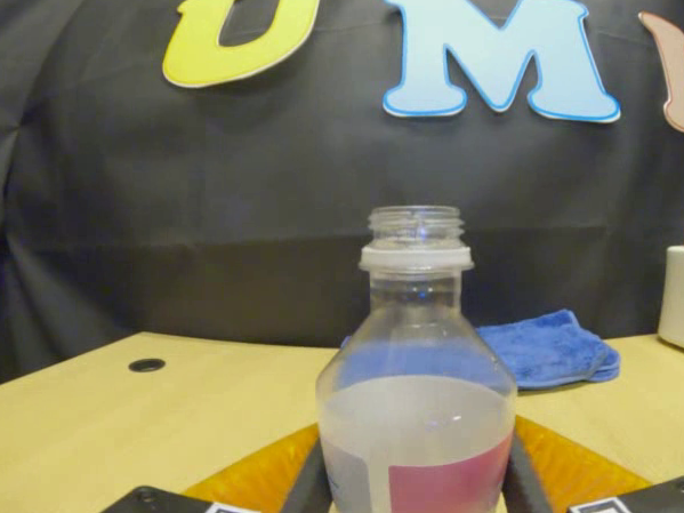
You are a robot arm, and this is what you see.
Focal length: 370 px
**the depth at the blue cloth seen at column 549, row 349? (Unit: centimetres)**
39.2 centimetres.

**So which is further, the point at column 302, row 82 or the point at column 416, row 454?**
The point at column 302, row 82.

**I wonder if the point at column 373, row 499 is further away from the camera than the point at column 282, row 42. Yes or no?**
No.

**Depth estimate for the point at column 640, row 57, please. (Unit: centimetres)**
39.9 centimetres.

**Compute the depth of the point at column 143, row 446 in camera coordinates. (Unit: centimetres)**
27.0 centimetres.

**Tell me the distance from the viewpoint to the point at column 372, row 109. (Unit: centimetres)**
50.0 centimetres.

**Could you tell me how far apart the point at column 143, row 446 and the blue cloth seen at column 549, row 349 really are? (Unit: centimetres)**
48.3 centimetres.

